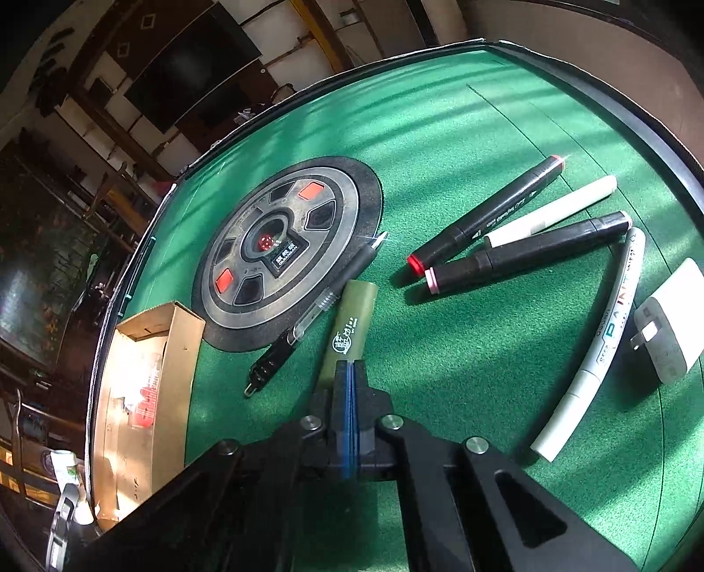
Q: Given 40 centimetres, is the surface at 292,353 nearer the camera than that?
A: yes
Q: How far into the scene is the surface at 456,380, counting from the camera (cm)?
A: Estimated at 12.4 centimetres.
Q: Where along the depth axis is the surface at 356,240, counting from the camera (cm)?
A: 19.7 centimetres or so.
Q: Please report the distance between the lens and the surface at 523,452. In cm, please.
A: 9.2 centimetres, roughly.
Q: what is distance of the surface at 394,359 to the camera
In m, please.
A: It's 0.144 metres away.
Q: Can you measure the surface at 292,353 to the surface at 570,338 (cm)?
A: 16.8 centimetres or so.
